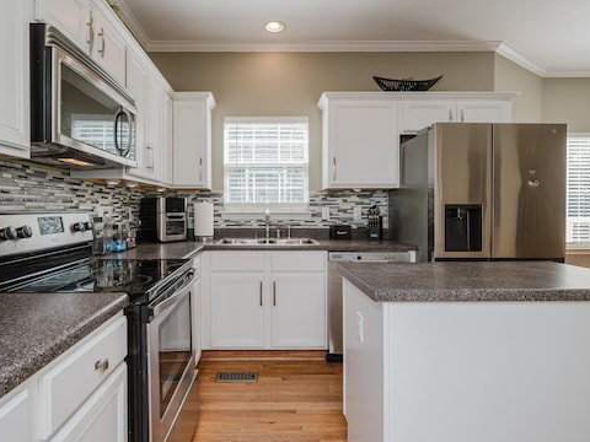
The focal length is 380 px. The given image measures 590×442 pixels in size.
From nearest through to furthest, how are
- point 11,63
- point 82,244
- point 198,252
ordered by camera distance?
1. point 11,63
2. point 82,244
3. point 198,252

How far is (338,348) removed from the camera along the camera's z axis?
2916 mm

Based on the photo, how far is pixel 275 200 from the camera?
3.56 meters

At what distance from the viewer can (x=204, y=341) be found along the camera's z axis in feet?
9.40

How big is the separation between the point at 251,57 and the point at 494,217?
7.97ft

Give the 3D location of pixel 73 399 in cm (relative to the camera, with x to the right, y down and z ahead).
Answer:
(-53, 43, 86)

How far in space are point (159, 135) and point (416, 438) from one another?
2.43 meters

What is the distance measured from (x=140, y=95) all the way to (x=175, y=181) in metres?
0.91

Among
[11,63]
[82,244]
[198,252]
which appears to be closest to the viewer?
[11,63]

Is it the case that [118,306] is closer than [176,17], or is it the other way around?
[118,306]

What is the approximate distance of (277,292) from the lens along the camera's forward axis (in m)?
2.91

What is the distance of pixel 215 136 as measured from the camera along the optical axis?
348cm

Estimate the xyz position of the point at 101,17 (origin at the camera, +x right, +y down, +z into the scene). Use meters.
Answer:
(-0.93, -0.98, 1.74)

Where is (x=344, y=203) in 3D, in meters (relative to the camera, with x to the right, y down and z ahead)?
(0.45, -0.17, 3.58)

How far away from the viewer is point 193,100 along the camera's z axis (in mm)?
3134

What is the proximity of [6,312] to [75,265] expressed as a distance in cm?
88

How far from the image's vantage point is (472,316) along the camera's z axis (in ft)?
4.10

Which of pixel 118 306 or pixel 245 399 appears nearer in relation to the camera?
pixel 118 306

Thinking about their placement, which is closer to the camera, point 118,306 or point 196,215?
point 118,306

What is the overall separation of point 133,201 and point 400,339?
2.52m

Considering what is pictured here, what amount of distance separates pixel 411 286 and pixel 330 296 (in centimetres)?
171

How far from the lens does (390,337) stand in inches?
48.3

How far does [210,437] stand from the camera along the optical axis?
1.90 metres
